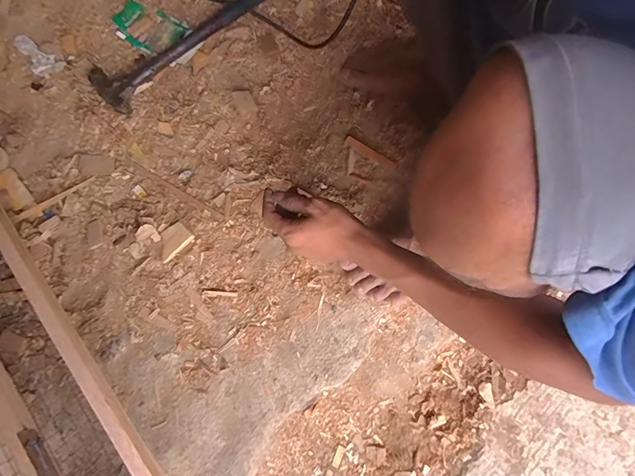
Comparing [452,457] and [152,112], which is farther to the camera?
[152,112]

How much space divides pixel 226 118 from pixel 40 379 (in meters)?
0.464

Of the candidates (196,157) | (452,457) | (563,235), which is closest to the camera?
(563,235)

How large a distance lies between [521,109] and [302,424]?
0.482 m

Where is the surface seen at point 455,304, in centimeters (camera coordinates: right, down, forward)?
(12.4, 6.0, 35.4)

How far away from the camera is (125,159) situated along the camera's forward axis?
0.590 meters

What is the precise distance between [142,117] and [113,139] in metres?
0.058

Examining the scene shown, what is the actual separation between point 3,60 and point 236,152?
416 mm

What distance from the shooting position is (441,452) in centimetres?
52.6

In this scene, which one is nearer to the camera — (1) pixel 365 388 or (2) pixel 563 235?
(2) pixel 563 235

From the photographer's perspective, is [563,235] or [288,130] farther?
[288,130]

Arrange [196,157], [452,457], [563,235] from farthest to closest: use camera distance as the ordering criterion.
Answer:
[196,157], [452,457], [563,235]

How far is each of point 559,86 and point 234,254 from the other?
0.468m

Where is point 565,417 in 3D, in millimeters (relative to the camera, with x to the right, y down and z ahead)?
(332, 240, 540)

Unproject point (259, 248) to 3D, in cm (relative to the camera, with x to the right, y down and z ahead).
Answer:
(-8.7, 1.5, 55.9)

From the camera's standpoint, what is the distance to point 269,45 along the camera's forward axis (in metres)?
0.642

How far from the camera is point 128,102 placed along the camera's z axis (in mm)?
599

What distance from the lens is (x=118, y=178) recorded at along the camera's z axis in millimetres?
581

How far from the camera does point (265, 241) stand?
562mm

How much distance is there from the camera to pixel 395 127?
2.009ft

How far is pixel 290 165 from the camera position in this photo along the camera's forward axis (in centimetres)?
59.7

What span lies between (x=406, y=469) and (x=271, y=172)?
1.496ft

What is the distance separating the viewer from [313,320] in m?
0.535
